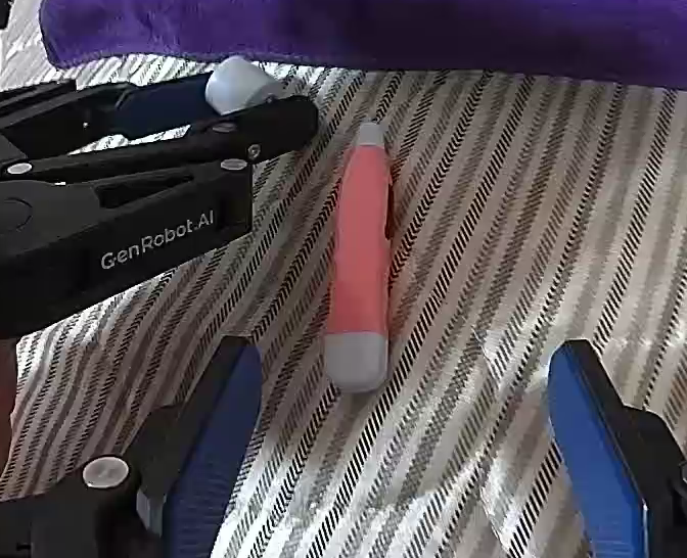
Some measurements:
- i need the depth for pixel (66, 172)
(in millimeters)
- Approx. 149 millimeters.
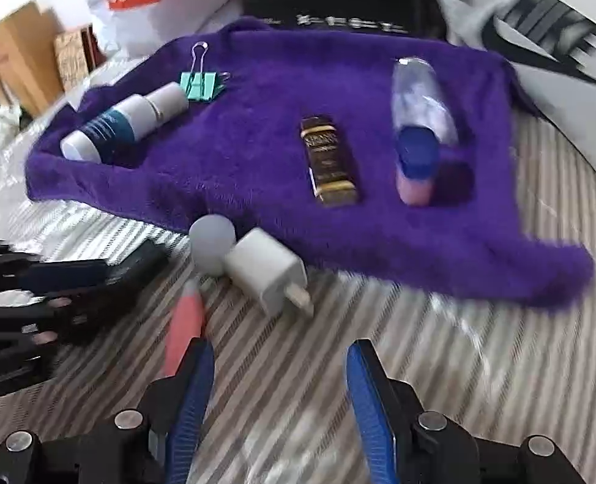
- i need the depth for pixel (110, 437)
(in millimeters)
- Approx. 65 millimeters.
